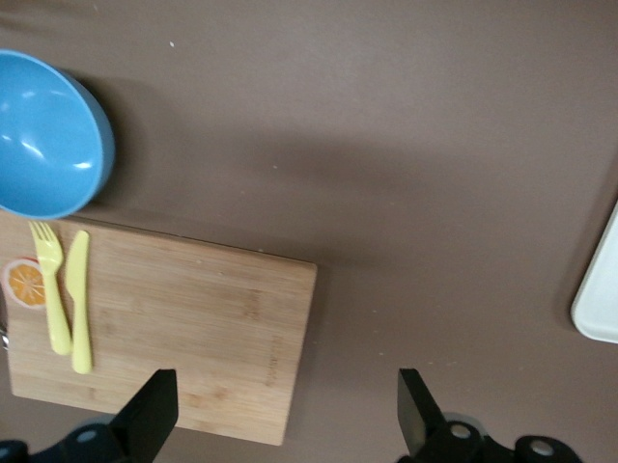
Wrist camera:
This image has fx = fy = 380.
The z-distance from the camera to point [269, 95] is 0.332 m.
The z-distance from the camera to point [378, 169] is 0.347 m.
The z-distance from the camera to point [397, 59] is 0.317 m.
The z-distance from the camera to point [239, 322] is 0.393 m.
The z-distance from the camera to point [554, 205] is 0.349 m.
